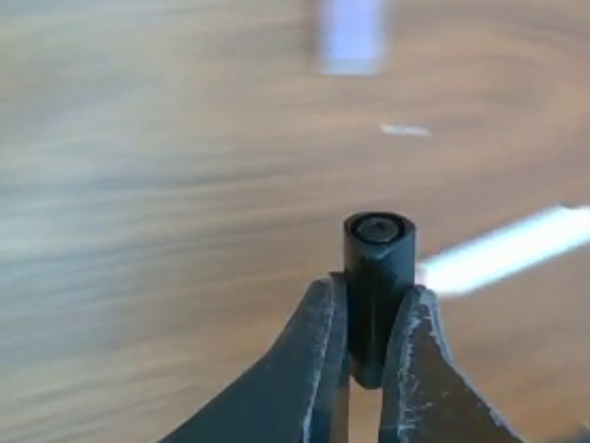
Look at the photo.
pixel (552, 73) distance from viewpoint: 13.6 inches.
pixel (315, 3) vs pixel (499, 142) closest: Pixel (315, 3).
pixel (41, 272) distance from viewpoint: 10.0 inches.
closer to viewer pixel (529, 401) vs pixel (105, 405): Pixel (105, 405).
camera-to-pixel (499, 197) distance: 13.6 inches.
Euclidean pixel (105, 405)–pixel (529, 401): 7.9 inches.
